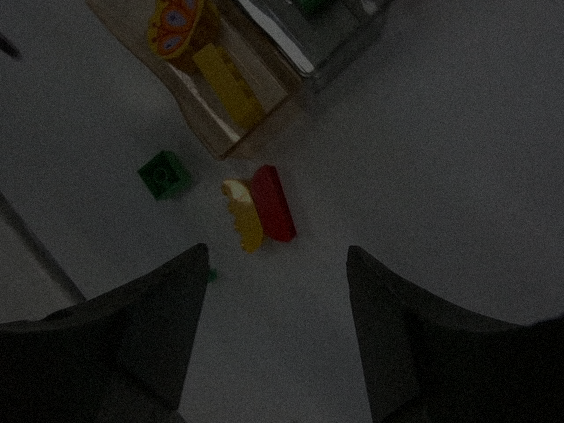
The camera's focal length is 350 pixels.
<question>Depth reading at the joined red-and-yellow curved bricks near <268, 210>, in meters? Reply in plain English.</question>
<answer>I'd say 0.274 m.</answer>
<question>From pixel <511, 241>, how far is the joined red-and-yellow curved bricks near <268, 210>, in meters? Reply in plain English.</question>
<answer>Best guess: 0.196 m.</answer>
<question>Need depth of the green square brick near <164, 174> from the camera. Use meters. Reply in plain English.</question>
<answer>About 0.306 m.</answer>
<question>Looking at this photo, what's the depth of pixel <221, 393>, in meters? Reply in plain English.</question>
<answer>The camera is 0.329 m from pixel <221, 393>.</answer>
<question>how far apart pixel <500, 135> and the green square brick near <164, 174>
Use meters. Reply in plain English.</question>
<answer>I'd say 0.280 m.</answer>
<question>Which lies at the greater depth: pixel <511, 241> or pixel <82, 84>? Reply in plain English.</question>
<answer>I think pixel <82, 84>.</answer>
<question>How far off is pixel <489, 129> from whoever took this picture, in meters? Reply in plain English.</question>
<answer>0.270 m from the camera.</answer>
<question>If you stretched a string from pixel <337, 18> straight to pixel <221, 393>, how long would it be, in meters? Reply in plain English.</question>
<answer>About 0.351 m apart.</answer>
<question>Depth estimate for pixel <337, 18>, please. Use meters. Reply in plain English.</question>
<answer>That's 0.282 m.</answer>
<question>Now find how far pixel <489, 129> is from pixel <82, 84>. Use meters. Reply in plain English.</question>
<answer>I'd say 0.364 m.</answer>
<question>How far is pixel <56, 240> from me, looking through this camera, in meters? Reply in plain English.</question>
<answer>Estimated at 0.346 m.</answer>
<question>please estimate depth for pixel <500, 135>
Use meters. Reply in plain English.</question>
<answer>About 0.269 m.</answer>
